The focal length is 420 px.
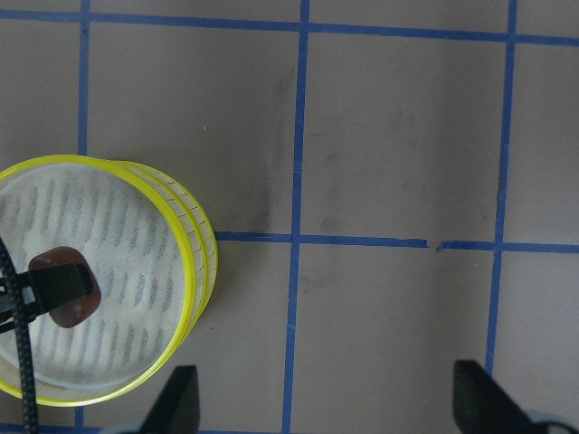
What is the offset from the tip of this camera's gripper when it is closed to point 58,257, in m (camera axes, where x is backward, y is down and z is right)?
(-0.175, -0.025, -0.201)

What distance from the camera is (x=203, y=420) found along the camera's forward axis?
1.609 feet

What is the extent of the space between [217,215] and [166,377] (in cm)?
19.9

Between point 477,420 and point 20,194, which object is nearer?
point 477,420

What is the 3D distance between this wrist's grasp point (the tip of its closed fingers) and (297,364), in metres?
0.349

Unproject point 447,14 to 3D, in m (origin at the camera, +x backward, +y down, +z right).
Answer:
(-0.467, -0.224, 0.171)

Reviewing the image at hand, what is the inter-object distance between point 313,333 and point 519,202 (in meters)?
0.283

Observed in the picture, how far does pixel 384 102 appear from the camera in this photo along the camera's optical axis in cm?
47.1

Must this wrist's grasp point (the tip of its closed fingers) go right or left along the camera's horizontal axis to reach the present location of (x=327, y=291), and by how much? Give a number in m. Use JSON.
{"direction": "right", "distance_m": 0.026}

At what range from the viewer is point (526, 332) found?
492 mm

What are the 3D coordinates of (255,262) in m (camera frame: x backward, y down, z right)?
(-0.479, 0.056, -0.045)

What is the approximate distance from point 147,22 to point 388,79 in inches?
10.82

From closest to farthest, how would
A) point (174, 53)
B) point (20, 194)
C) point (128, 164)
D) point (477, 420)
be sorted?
1. point (477, 420)
2. point (20, 194)
3. point (128, 164)
4. point (174, 53)

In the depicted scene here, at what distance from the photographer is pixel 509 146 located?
478 millimetres

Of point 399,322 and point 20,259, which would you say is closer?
point 20,259

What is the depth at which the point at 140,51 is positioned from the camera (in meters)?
0.461

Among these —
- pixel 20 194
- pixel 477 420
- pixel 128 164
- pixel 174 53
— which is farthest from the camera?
pixel 174 53

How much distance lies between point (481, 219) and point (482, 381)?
39.1cm

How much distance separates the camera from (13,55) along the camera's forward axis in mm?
458

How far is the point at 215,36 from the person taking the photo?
1.515ft

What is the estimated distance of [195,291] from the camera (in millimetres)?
367

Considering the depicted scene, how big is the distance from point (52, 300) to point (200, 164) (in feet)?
0.793

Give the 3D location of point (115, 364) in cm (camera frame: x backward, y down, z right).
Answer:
(-39.4, 14.3, -17.0)

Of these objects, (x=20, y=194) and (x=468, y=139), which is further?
(x=468, y=139)

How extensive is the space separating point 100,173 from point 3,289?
14.3 centimetres

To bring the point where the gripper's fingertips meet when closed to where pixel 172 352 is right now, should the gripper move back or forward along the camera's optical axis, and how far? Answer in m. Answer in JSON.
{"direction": "forward", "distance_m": 0.200}

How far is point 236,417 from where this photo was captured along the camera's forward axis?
1.610 feet
